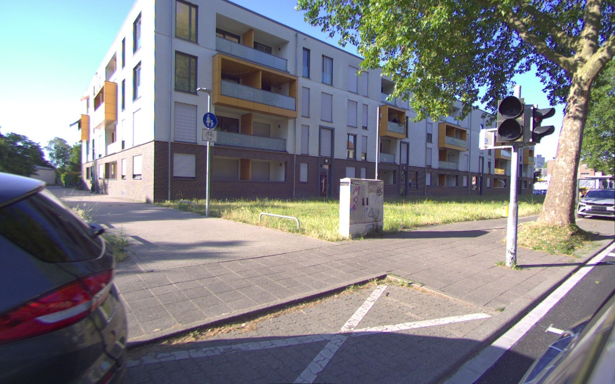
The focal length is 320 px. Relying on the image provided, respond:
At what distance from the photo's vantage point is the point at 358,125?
96.2 feet

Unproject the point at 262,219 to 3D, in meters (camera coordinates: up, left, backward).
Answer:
(-0.96, 1.32, -10.30)

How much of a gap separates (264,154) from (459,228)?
50.6ft

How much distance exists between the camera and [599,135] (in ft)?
134

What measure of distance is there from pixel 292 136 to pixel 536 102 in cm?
1926

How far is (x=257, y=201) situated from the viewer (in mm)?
19930

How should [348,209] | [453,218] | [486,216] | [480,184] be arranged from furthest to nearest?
1. [480,184]
2. [486,216]
3. [453,218]
4. [348,209]

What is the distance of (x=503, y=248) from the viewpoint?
7.27m

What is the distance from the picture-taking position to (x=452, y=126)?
41.1 m

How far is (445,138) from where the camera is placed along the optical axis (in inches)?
1523

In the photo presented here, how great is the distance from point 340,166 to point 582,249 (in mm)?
20894

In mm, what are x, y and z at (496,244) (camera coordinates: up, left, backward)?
(-1321, -4746, -7818)

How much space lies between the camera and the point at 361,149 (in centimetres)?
2962

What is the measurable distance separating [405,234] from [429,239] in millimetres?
785

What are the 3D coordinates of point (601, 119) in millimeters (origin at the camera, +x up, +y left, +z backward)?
(8091, -36525, -39024)

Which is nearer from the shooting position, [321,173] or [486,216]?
[486,216]

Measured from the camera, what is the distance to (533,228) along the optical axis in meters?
9.15

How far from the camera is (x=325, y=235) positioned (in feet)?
25.6

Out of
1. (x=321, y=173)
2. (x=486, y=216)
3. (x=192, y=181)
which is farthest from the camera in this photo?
(x=321, y=173)

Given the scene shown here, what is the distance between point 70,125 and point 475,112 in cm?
5380

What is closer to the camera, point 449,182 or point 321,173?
point 321,173

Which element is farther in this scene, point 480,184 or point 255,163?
point 480,184

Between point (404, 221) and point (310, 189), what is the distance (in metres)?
16.2
